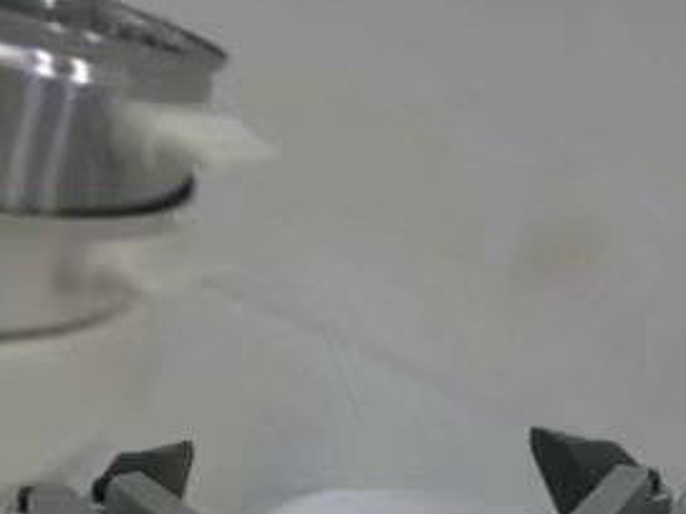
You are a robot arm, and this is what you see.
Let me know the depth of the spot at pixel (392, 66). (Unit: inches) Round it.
Its depth is about 26in.

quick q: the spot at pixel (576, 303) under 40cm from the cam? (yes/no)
no

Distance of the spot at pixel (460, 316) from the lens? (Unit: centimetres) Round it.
Somewhere near 67cm.

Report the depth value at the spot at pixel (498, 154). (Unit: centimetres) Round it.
Its depth is about 65cm.

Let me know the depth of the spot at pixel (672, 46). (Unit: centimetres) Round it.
Close to 61cm.

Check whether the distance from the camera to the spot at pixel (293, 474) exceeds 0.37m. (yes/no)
yes

